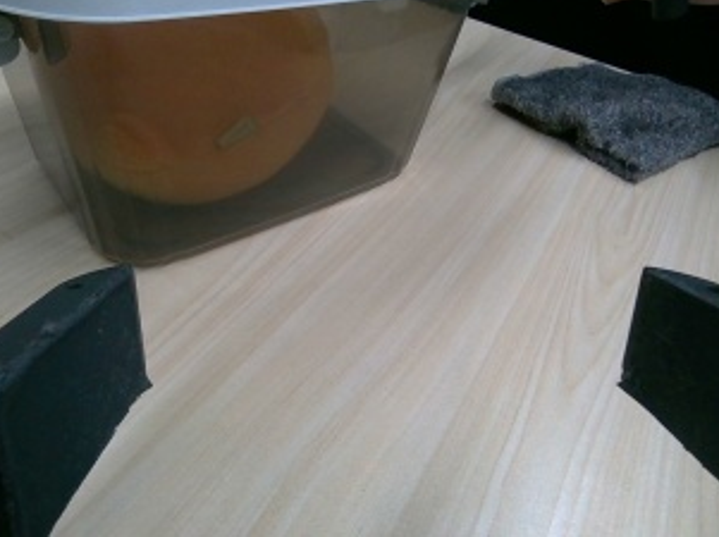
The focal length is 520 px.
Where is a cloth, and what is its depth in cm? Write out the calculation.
Position in the image: (622, 113)
Opposite edges: (503, 79), (703, 150)
Apparent size = sqrt((703 - 503)**2 + (150 - 79)**2) = 212 px
Physical size ~ 16.3 cm
Distance = focal length * physical size / apparent size = 520 * 16.3 / 212 = 40.0 cm
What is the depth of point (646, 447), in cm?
20.7
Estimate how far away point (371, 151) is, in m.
0.288
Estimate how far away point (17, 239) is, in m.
0.246
